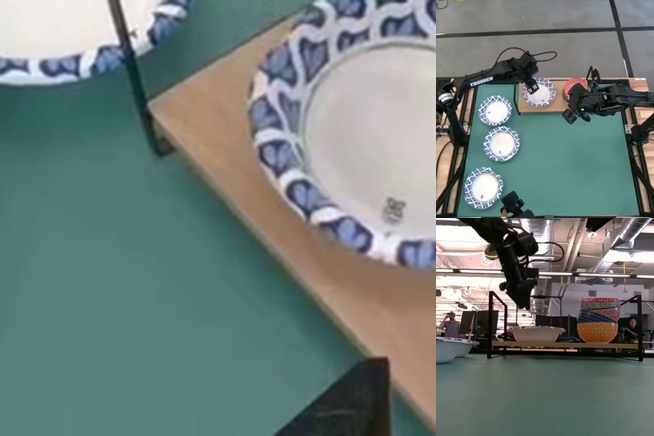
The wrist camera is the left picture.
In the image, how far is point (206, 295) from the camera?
47.1 cm

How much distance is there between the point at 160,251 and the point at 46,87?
0.14 meters

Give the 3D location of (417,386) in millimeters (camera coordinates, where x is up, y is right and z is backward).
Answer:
(-88, 104, -390)

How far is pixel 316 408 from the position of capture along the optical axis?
87 millimetres

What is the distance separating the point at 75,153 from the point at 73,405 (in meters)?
0.16

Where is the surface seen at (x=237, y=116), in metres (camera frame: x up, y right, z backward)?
(0.059, 0.014, -0.474)

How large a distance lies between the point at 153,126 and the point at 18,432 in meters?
0.19

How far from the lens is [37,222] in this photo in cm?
49.8

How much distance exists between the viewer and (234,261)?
1.577 feet

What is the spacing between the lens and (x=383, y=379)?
3.66 inches

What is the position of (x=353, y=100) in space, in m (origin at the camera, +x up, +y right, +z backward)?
(0.069, 0.080, -0.455)

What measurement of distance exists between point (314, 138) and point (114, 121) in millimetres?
150

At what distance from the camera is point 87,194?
0.51 metres

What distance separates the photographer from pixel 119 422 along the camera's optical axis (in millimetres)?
438

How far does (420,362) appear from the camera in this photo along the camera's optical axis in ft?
1.30

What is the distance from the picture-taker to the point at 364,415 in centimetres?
8.2

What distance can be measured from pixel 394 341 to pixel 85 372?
172 millimetres
